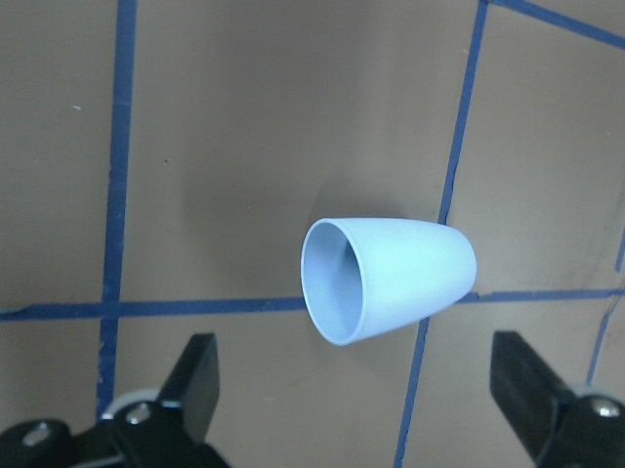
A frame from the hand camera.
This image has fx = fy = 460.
Before grasping the cup, does the gripper need to go left? No
How far forward, along the gripper's axis, is the cup from the tips of the jaws? Reply in plain English. Along the tool axis, the cup sits beyond the tool tip by 103 mm.
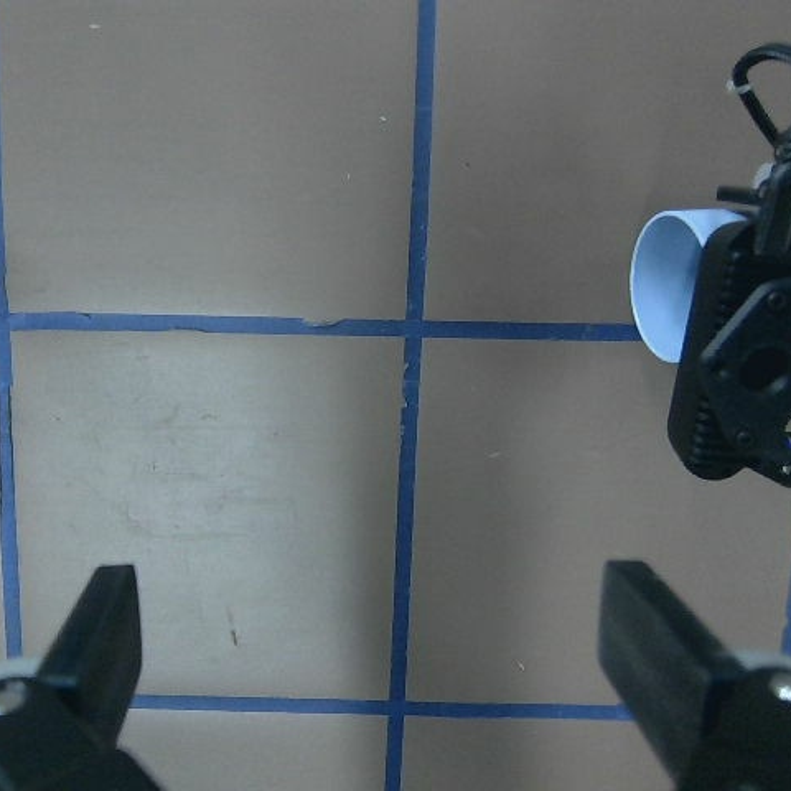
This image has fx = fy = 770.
Before grasping the cup, does the gripper need to go left? No
How far forward, along the gripper's axis, is the cup from the tips of the jaws? Reply in plain English. Along the tool axis, the cup sits beyond the tool tip by 280 mm.
